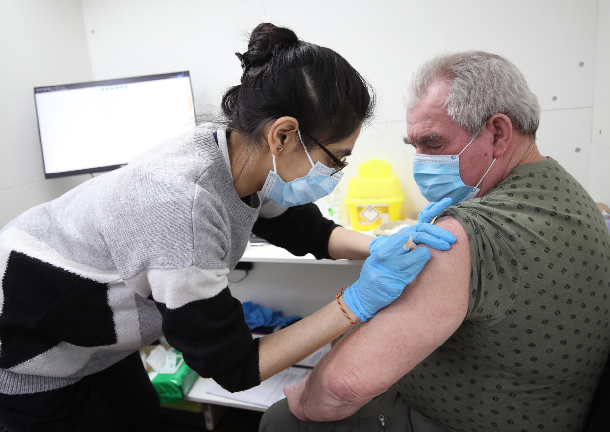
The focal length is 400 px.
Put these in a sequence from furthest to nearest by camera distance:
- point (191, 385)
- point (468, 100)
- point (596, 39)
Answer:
point (191, 385)
point (596, 39)
point (468, 100)

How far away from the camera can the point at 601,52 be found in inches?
64.5

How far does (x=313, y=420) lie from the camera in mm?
1142

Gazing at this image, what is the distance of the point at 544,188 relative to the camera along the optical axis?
941 mm

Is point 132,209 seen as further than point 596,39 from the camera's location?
No

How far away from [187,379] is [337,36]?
1.92 metres

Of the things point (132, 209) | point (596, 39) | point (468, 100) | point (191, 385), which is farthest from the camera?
point (191, 385)

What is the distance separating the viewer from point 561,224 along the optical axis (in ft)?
2.92

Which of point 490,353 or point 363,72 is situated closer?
point 490,353

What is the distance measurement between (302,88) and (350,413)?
2.72ft

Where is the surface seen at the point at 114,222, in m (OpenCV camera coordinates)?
(-0.41, 0.01, 0.88)

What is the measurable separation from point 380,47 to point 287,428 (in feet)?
5.59

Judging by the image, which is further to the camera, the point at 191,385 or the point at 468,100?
the point at 191,385

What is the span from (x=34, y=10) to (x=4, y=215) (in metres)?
1.11

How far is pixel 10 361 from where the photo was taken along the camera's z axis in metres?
0.94

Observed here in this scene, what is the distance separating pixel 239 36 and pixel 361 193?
107 centimetres

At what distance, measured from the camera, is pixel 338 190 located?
2148 mm

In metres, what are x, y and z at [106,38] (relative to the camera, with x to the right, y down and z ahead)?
(-1.18, -1.06, 2.41)

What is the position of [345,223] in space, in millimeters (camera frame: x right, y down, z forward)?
(206, 38, 2084)

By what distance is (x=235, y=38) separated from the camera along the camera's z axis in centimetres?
218

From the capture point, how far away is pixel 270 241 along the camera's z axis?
1.46 metres

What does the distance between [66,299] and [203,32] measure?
176cm

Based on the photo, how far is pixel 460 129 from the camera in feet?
3.43
